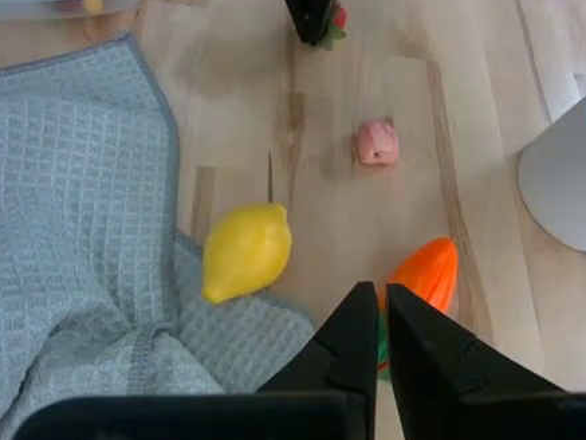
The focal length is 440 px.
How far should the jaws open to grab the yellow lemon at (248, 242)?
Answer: 44 mm
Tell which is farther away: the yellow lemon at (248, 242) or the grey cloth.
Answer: the yellow lemon
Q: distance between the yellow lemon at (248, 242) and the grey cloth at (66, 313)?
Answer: 83 mm
